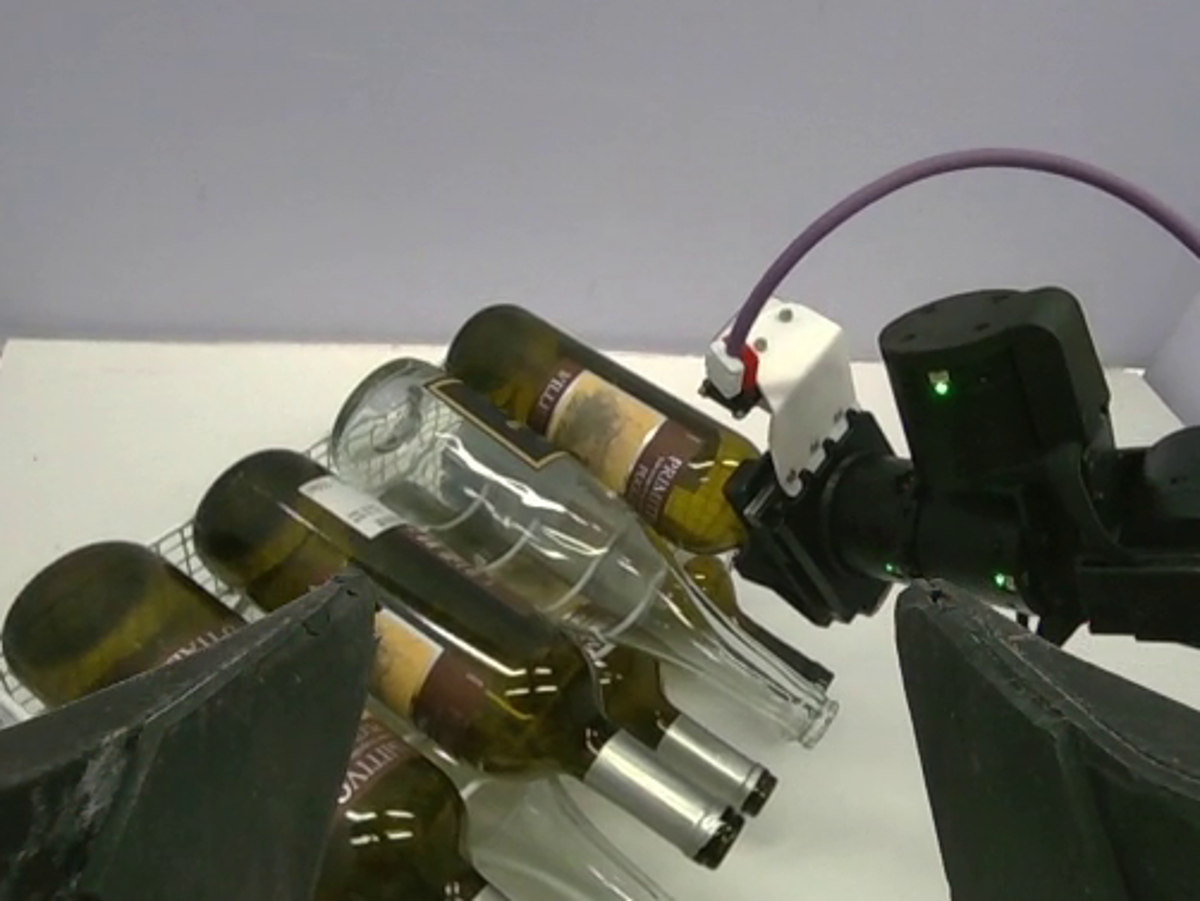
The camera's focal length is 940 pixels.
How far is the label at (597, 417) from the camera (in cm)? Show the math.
Real size ≈ 10.0 cm
Edge pixels: (550, 378), (679, 485)
Apparent size = √((679 - 550)² + (485 - 378)²) = 168 px
Depth = focal length · real size / apparent size = 940 · 10.0 / 168 = 56.0 cm
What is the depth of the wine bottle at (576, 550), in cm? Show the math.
Real size ≈ 29.9 cm
Edge pixels: (353, 396), (829, 725)
Apparent size = √((829 - 353)² + (725 - 396)²) = 579 px
Depth = focal length · real size / apparent size = 940 · 29.9 / 579 = 48.5 cm
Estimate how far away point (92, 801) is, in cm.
7.7
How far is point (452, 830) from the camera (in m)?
0.36
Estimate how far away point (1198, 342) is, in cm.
102.2
